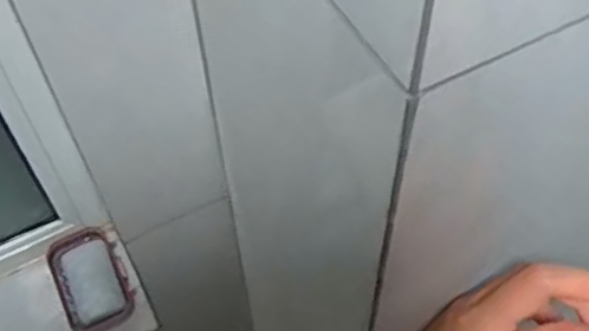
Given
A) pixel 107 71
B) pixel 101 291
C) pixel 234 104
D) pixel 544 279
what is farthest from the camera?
pixel 101 291

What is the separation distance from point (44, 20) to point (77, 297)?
1.542 ft

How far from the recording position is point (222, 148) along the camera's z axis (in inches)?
23.61

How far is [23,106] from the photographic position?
70.4cm

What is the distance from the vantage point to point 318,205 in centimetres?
67.4

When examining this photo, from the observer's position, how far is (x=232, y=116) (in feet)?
1.88

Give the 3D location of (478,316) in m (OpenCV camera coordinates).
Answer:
(0.103, 0.085, 0.421)

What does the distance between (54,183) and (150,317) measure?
186 millimetres

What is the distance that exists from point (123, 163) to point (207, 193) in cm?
9.7

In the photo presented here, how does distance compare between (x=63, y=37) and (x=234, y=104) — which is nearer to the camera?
(x=63, y=37)

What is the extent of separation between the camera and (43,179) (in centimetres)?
79.9

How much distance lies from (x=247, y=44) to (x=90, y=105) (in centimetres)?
12.1

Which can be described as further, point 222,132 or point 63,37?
point 222,132

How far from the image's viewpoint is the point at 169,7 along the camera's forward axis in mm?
466

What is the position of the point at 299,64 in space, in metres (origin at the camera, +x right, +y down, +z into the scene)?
(0.004, -0.077, 0.554)

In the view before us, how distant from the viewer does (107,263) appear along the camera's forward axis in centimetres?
84.2

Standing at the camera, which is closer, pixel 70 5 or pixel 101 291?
pixel 70 5

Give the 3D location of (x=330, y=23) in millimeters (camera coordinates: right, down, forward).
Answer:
(26, -105, 536)

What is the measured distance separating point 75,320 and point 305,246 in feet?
0.97

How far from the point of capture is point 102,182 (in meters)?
0.59

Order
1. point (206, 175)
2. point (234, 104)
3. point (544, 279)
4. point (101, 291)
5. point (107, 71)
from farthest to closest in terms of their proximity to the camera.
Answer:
point (101, 291), point (206, 175), point (234, 104), point (107, 71), point (544, 279)

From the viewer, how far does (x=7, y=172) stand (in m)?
0.79

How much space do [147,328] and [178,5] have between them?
468 millimetres
